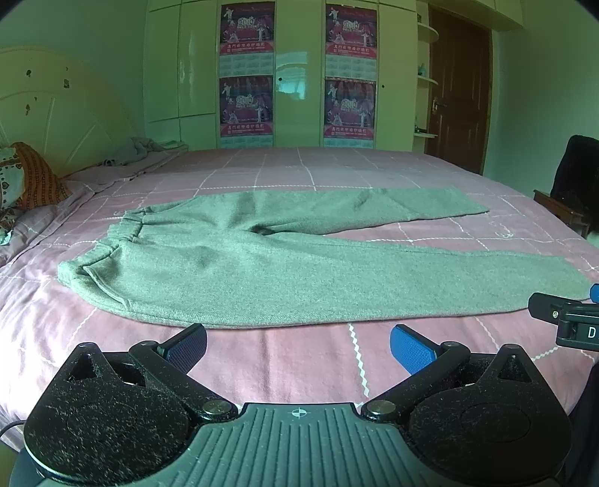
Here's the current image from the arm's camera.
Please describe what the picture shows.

The picture shows a pair of greyish-green pants laid out on a bed with a pink cover, with a black gripper in the foreground and cupboards bearing posters in the background.

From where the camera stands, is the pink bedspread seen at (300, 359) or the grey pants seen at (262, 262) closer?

The nearer one is the pink bedspread.

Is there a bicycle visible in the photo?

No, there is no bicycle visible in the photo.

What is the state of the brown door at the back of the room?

Shut

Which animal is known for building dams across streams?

The beaver

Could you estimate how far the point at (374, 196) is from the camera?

I'd say 24 in.

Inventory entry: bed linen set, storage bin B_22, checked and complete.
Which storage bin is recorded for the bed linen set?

The bed linen set is recorded in storage bin B_22.

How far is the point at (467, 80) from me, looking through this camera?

About 94 in from the camera.

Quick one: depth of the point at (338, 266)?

Close to 13 in.

